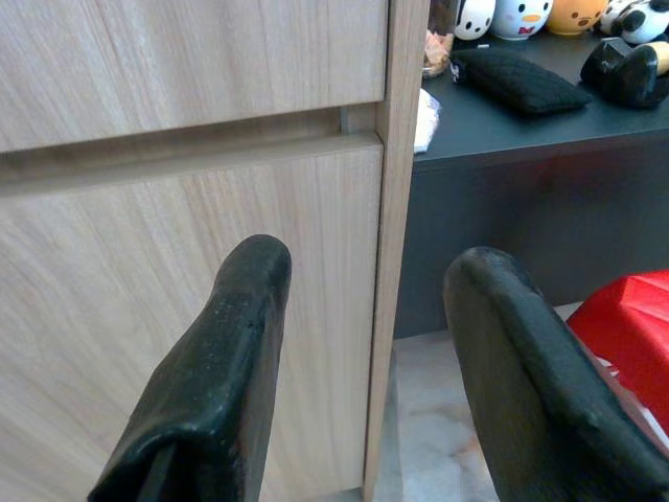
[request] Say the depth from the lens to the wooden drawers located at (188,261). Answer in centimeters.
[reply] 25.8 cm
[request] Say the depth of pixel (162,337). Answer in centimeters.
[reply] 30.4 cm
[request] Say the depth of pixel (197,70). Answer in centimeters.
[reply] 18.2 cm
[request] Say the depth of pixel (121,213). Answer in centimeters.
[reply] 22.5 cm
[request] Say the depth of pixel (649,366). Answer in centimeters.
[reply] 43.5 cm
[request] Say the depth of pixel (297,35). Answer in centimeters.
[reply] 18.1 cm
